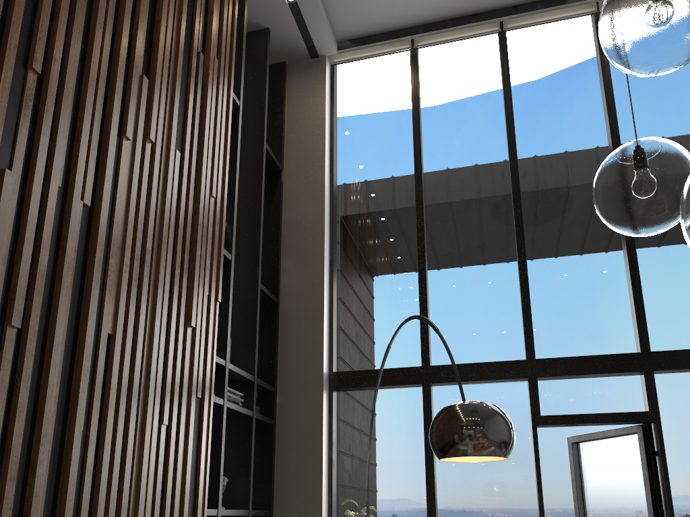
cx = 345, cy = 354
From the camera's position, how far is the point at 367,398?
518 centimetres

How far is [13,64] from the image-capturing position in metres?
2.22

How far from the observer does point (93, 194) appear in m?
2.67

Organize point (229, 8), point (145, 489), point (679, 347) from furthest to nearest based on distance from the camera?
point (679, 347) > point (229, 8) > point (145, 489)

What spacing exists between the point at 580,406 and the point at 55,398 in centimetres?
385

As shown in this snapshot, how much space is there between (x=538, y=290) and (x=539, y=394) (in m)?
0.91

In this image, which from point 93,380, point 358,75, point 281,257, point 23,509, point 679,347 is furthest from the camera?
point 358,75

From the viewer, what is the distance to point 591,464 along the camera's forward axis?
16.5ft

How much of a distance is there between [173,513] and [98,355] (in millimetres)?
983

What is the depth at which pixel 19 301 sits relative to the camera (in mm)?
2166

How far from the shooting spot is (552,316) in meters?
4.95

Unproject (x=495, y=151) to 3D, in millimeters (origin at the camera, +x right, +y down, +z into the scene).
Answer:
(1396, -1881, 5468)

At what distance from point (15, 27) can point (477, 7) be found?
4671mm

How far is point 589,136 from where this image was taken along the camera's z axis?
527 centimetres

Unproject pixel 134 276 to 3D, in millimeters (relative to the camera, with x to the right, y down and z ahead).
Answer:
(-1033, -383, 2893)

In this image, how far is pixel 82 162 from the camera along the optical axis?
2.56 m

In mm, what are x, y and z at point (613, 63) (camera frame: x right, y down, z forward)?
(599, -649, 1316)

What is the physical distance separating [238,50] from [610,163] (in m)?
4.34

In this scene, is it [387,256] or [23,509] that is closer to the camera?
[23,509]

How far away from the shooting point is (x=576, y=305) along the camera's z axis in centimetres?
492

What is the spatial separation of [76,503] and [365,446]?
9.66ft

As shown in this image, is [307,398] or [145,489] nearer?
[145,489]

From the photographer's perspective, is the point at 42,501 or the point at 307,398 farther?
the point at 307,398
